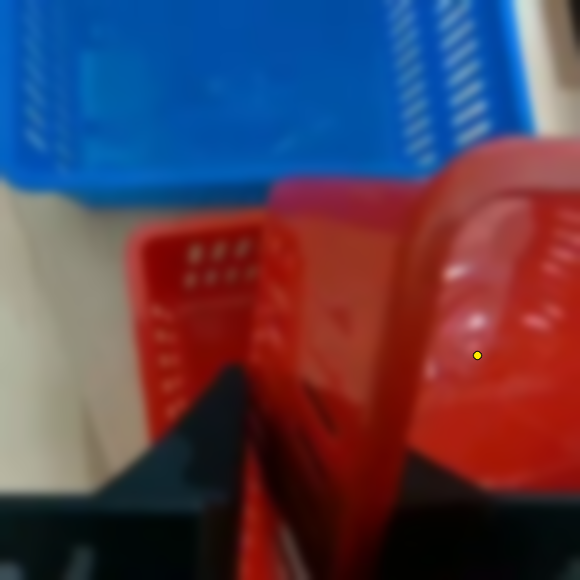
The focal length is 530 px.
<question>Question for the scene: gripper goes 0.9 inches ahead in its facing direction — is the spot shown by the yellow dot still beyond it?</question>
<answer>Yes</answer>
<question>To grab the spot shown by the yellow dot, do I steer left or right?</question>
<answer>Right</answer>
